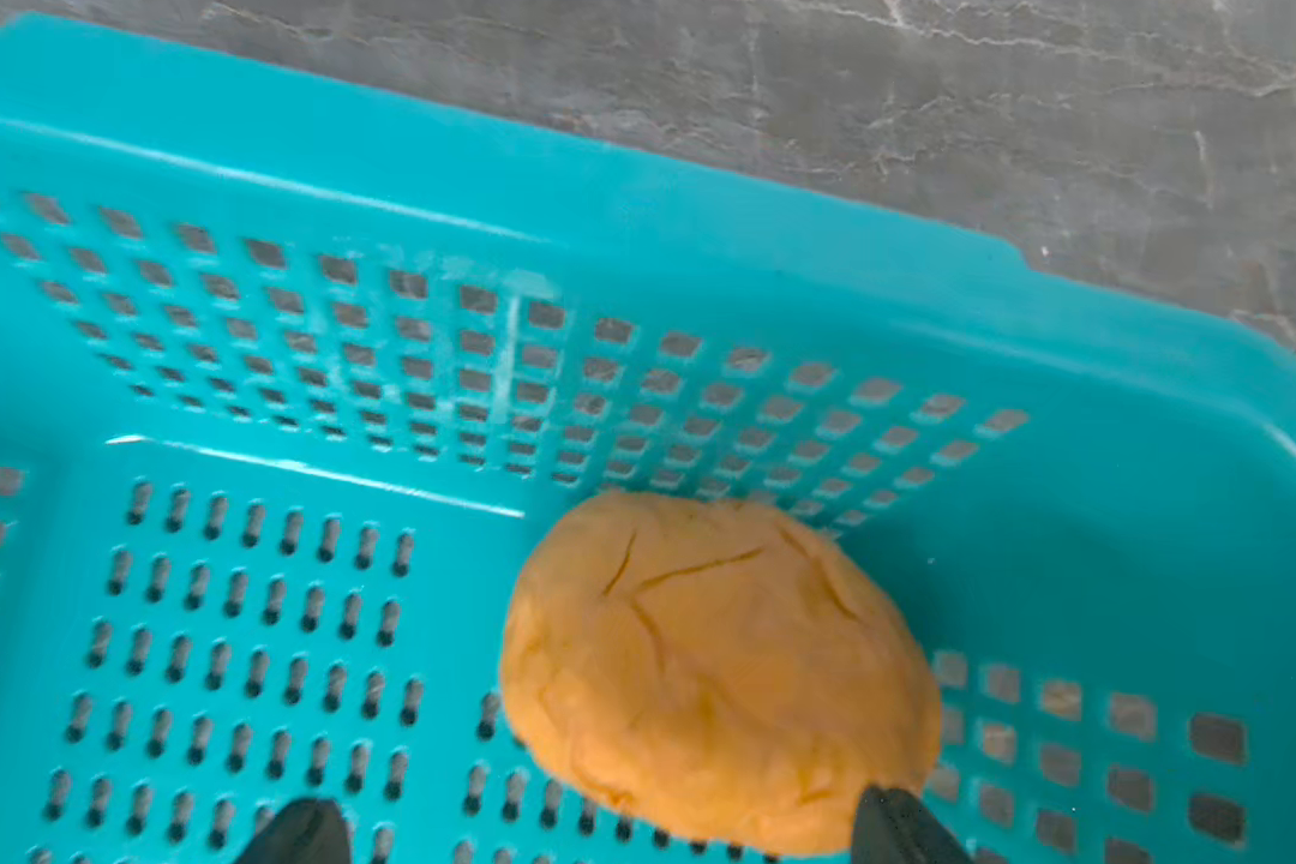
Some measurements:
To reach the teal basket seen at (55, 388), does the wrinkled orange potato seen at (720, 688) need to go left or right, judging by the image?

left

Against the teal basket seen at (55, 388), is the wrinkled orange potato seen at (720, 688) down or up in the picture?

down

